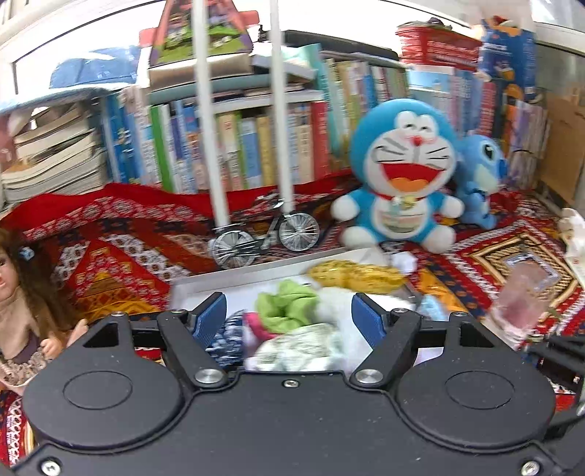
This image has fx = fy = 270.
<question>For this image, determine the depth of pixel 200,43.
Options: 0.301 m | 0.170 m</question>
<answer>0.301 m</answer>
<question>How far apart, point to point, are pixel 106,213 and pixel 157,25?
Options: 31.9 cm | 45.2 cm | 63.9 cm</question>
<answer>31.9 cm</answer>
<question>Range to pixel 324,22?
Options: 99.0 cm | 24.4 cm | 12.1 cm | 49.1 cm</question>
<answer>49.1 cm</answer>
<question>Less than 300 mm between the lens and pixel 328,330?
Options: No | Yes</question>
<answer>Yes</answer>
